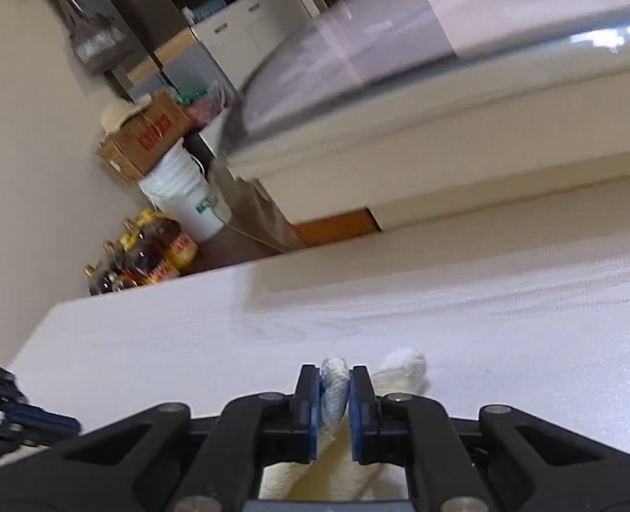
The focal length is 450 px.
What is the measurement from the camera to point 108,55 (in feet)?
6.570

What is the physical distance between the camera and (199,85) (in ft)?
7.655

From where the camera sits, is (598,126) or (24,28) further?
(24,28)

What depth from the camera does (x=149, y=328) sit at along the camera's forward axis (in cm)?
36.1

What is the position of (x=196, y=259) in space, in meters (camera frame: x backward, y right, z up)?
(-2.081, -0.557, -0.015)

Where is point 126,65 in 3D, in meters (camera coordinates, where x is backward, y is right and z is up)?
(-2.184, -1.041, 1.048)

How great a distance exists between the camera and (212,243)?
213.0cm

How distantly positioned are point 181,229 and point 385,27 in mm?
1894

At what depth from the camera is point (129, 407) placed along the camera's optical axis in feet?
0.940

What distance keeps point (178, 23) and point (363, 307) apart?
2.432m

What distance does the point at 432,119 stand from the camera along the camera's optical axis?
0.194 m

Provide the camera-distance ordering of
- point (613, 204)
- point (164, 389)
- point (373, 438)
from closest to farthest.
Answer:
point (373, 438), point (613, 204), point (164, 389)

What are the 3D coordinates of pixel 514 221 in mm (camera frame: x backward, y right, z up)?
(-217, 103, 18)

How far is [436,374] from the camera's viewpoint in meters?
0.178

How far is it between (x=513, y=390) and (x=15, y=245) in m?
2.025

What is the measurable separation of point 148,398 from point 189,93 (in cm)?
233.6

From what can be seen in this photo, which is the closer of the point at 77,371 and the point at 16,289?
the point at 77,371

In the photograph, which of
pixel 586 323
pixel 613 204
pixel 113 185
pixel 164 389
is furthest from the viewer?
pixel 113 185

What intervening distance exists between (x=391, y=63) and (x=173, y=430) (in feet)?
0.650

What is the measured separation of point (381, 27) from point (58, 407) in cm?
41.2

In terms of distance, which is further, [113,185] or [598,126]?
[113,185]

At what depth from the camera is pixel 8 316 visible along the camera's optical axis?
1.588m

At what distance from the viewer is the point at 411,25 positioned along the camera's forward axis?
25.4 cm
